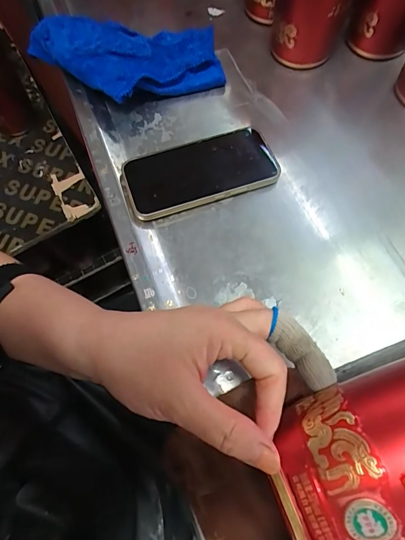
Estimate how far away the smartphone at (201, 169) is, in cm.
37.6
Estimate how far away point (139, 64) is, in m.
0.401
